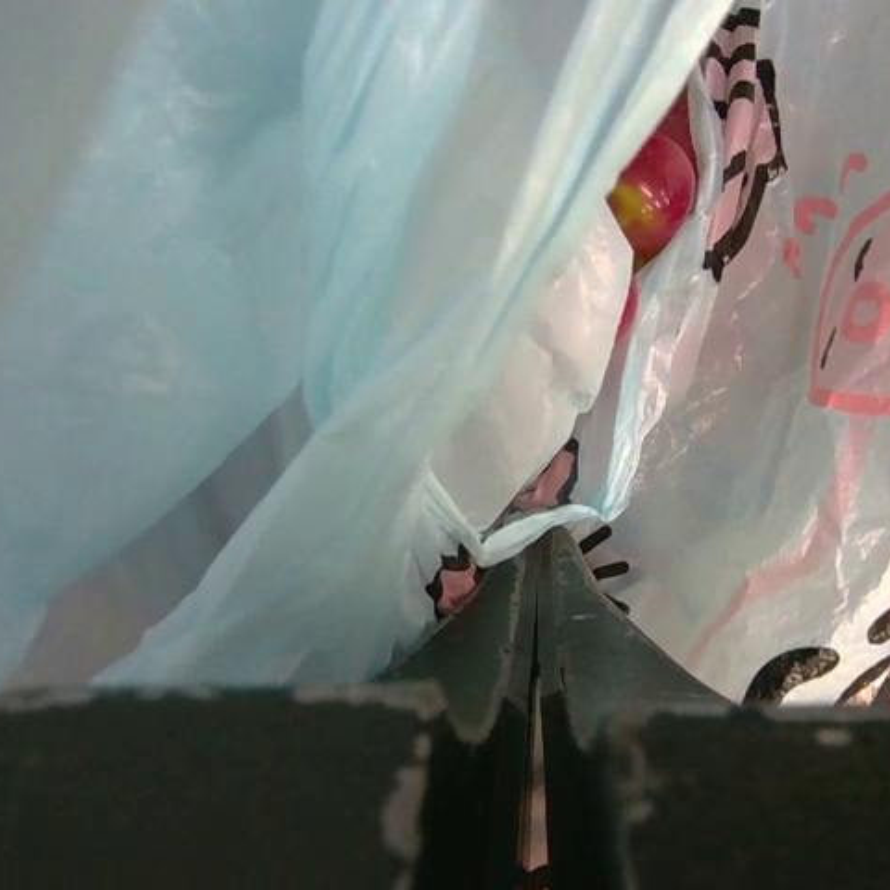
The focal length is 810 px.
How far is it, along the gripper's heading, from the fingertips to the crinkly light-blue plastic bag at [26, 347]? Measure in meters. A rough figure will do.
Estimated 0.01m.

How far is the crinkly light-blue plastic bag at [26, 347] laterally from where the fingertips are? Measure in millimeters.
It comes to 78mm to the left.

